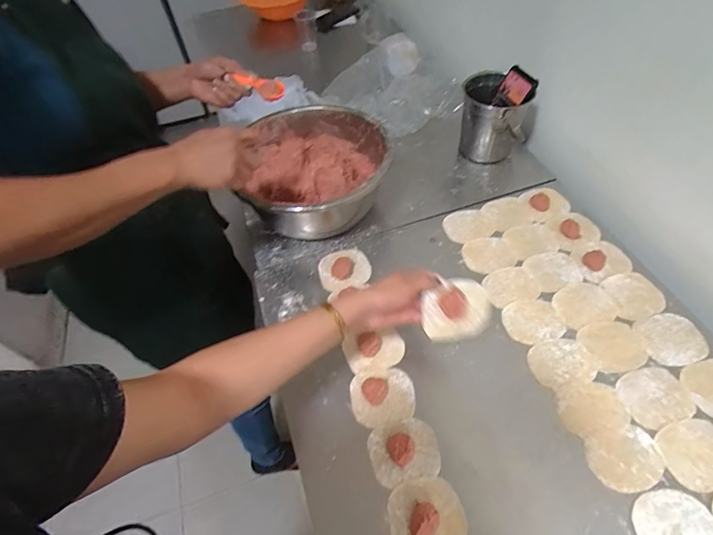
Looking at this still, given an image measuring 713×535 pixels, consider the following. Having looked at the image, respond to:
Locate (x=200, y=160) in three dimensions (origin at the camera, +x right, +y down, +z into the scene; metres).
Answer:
(-0.192, -0.132, 0.493)

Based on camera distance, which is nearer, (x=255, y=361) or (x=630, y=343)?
(x=255, y=361)

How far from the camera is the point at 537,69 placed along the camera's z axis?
37.55 inches

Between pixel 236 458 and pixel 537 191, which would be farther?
pixel 236 458

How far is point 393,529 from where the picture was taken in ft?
1.49

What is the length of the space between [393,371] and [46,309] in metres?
0.60

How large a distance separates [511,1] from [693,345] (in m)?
0.78

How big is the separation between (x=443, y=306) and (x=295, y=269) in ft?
0.92

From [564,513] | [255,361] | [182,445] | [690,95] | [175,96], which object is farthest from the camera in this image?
[690,95]

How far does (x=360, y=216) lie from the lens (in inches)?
28.25

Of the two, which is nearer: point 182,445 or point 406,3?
point 182,445

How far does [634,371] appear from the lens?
1.788 feet

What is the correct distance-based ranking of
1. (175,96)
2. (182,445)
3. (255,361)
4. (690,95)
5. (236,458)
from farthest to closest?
(236,458) > (690,95) > (175,96) > (255,361) > (182,445)

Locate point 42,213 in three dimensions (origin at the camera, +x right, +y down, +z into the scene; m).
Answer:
(-0.309, -0.053, 0.392)

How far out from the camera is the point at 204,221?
667 mm

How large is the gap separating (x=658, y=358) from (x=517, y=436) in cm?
23.4

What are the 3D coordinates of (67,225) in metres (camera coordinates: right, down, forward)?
(-0.292, -0.042, 0.403)

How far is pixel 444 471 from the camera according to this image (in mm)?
493

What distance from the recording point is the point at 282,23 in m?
1.19

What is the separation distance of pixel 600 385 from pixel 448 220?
1.137 feet

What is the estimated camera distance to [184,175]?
0.49 m

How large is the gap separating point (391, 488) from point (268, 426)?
0.60 meters

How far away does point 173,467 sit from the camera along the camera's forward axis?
3.299ft
